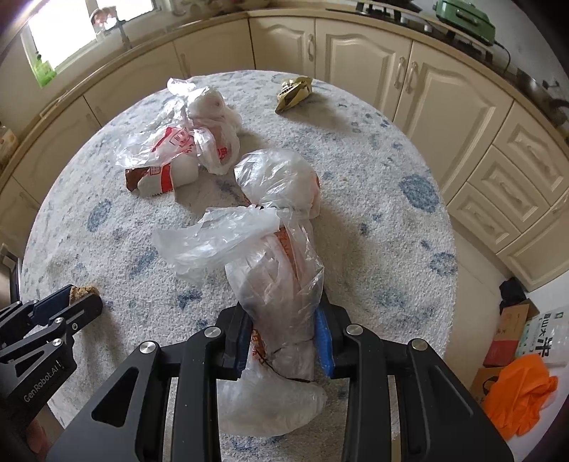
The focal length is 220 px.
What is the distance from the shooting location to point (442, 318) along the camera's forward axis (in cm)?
10.4

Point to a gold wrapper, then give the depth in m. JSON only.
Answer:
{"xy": [294, 93], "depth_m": 0.197}

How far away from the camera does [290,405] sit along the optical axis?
0.275 feet

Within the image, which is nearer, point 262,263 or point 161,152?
point 262,263

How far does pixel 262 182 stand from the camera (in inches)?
4.41

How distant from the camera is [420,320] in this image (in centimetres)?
10.7

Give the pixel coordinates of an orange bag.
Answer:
[520, 388]

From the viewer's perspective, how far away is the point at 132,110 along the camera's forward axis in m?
0.28

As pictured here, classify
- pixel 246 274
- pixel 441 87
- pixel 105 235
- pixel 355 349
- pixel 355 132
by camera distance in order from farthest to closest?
pixel 441 87, pixel 355 132, pixel 105 235, pixel 246 274, pixel 355 349

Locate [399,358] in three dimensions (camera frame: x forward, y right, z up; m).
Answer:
(0.061, 0.043, -0.045)

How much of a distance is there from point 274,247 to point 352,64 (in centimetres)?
91.7

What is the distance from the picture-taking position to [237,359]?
67mm

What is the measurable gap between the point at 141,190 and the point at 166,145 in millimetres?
72

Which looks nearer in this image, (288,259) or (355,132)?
(288,259)

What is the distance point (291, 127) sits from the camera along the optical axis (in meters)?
0.20

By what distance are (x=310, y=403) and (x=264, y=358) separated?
35 millimetres

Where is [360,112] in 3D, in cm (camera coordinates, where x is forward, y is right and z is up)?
(20.8, 9.0, 13.7)

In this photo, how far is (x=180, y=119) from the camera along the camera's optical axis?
134mm

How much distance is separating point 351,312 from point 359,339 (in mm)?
48
